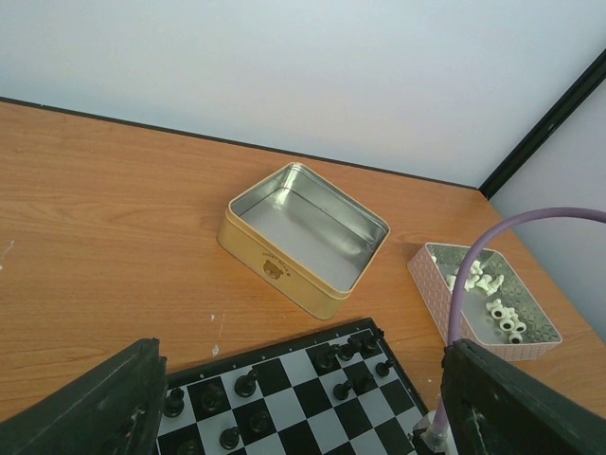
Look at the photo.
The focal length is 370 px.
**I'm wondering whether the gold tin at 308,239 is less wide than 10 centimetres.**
No.

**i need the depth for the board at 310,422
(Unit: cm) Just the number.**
33.9

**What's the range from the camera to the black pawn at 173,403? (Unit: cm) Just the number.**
29.5

